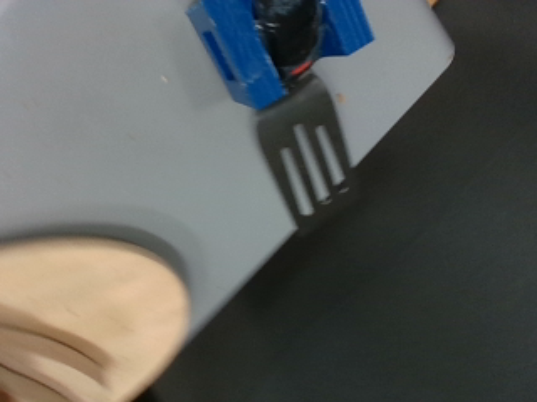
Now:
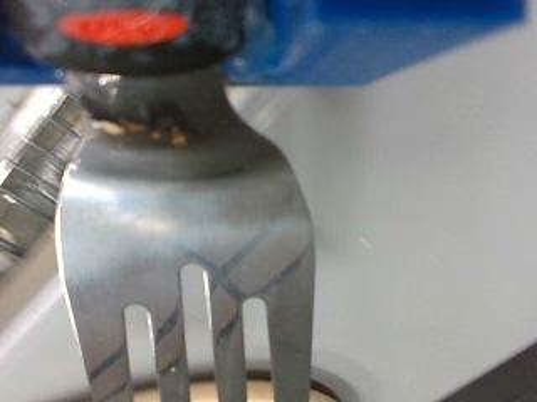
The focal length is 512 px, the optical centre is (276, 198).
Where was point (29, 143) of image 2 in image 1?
out of view
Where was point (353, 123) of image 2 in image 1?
out of view
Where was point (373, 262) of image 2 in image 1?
[173, 99]
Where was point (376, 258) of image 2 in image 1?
[175, 95]
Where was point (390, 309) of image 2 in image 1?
[198, 154]
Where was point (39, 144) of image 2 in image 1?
out of view
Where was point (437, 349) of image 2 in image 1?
[250, 201]
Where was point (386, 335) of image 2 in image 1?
[201, 187]
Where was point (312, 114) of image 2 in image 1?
out of view
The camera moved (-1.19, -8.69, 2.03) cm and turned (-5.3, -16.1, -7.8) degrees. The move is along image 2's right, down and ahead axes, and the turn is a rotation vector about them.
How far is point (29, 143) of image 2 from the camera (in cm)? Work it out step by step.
In image 1: out of view, so can't triangulate
Estimated depth ≈ 31.8 cm
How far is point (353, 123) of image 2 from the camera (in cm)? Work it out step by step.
In image 1: out of view, so can't triangulate
Estimated depth ≈ 15.6 cm
